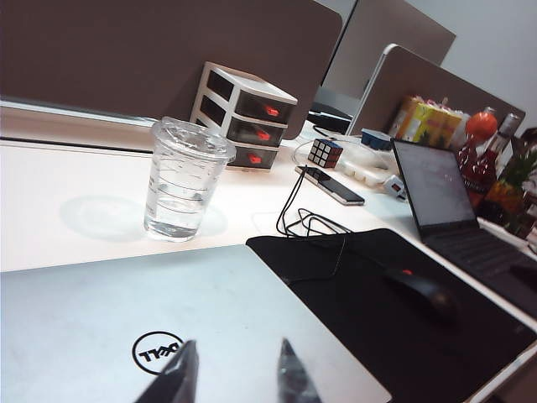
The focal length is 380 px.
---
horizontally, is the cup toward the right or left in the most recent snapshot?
left
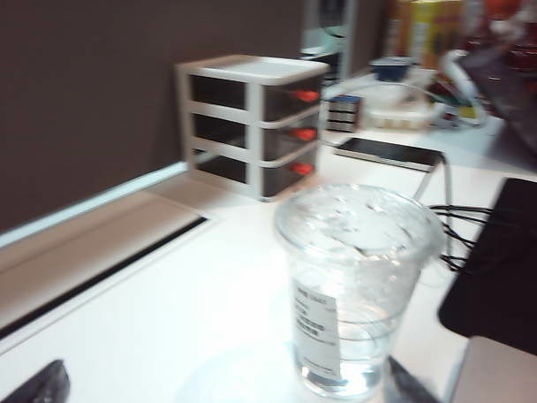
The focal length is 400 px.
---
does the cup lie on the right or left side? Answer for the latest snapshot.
right
